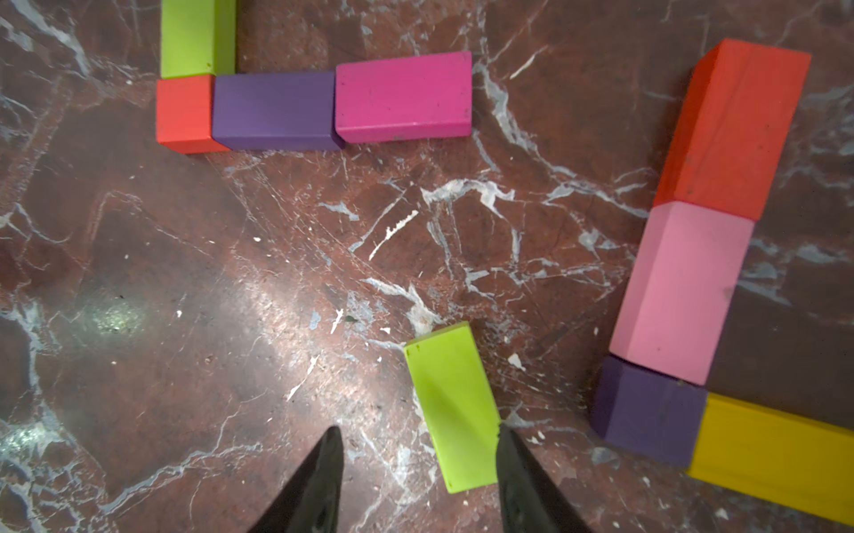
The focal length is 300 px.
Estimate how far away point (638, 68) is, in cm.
13.0
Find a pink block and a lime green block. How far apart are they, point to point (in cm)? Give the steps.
Pink block: at (398, 98), depth ≈ 13.0 cm
Lime green block: at (443, 359), depth ≈ 12.6 cm
Gap in the image plane ≈ 10.6 cm
Depth gap = 13.0 − 12.6 = 0.4 cm
Total distance = √(gap in the image plane² + depth gap²) = √(10.6² + 0.4²) = 10.6 cm
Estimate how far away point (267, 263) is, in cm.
15.5
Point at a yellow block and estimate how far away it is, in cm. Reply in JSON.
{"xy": [769, 454], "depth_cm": 11.1}
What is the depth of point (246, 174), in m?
0.16
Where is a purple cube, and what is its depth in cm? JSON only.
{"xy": [274, 112], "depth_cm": 13.9}
